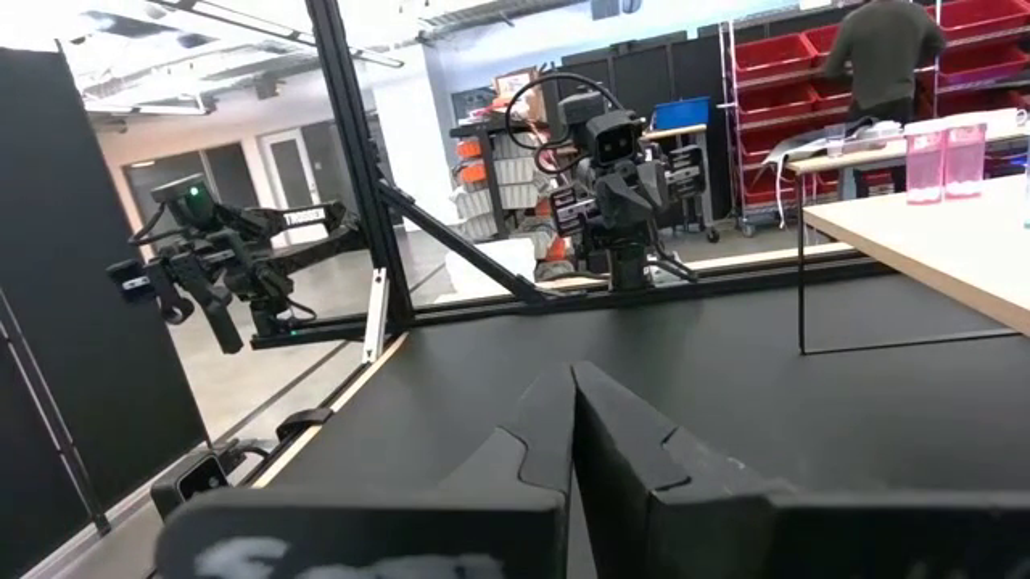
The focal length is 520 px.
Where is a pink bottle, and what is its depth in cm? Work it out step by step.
Pixel: (968, 135)
Endpoints: (965, 124), (965, 197)
Apparent size = 197 − 124 = 73 px
Real size ≈ 5.5 cm
Distance = focal length × real size ÷ apparent size = 520 × 5.5 ÷ 73 = 39.2 cm
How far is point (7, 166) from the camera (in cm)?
184.1
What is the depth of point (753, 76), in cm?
402.5
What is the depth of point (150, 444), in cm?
223.3
